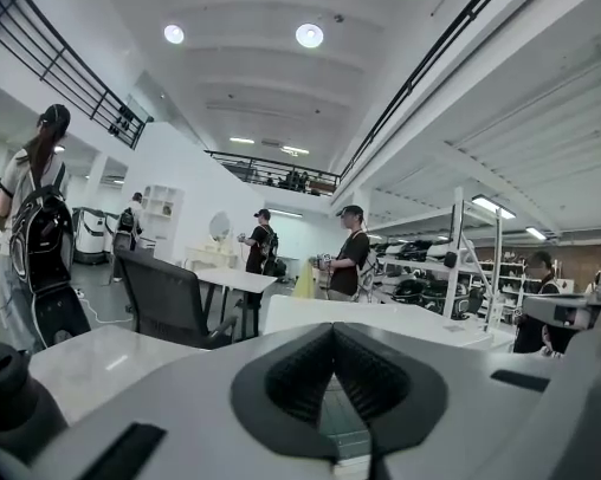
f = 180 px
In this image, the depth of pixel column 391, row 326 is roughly 27.4cm.
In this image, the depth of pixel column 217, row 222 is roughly 357.8cm.
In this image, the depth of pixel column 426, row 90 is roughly 100.8cm.
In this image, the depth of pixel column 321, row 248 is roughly 592.6cm.
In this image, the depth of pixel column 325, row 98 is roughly 434.6cm.
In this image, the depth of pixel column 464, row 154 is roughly 148.8cm.
